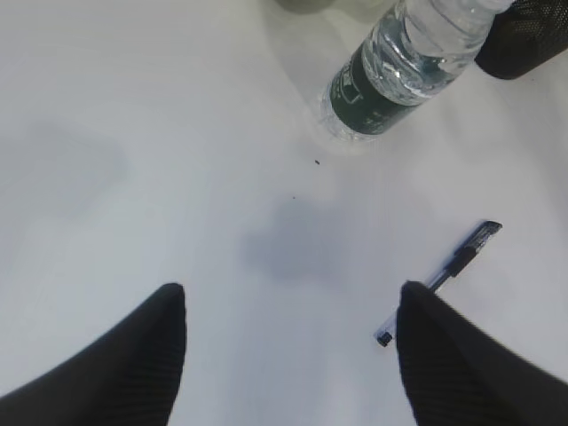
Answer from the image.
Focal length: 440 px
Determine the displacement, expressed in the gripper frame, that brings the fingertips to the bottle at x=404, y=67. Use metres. right by 0.067, then up by 0.052, then forward by 0.167
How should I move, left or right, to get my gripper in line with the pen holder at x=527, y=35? right
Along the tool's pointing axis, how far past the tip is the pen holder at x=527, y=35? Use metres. 0.293
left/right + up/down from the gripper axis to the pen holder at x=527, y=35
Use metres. right by 0.199, then up by 0.067
